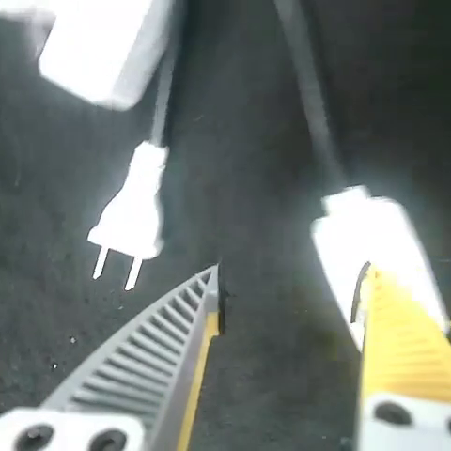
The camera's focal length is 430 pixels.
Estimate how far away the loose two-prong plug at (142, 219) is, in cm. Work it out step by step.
Physical span ≈ 2.2 cm
Endpoints: (110, 201), (161, 230)
Span in pixels = √((161 - 110)² + (230 - 201)²) = 59 px
Distance from the camera = focal length · physical span / span in pixels = 430 · 2.2 / 59 = 16.0 cm
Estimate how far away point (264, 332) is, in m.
0.17
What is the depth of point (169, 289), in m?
0.17
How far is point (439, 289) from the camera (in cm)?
16.3
